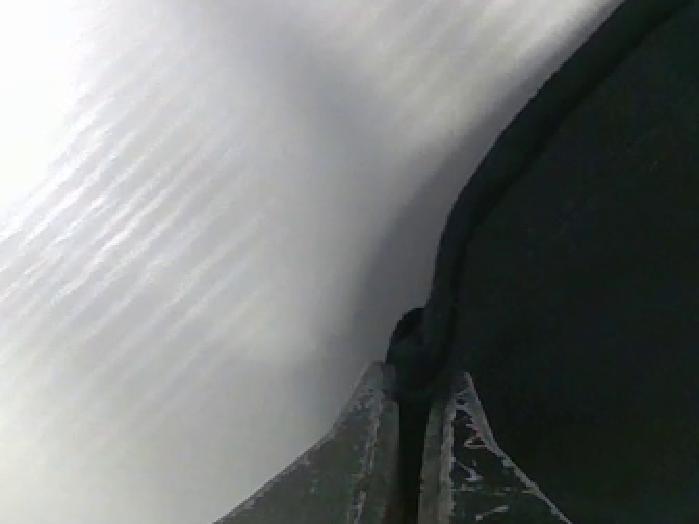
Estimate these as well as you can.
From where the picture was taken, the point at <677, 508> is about 7 inches away.
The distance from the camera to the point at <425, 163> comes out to 6 inches.
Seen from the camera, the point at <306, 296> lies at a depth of 7 inches.
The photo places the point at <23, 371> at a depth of 6 inches.
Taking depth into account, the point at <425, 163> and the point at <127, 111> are 2 inches apart.
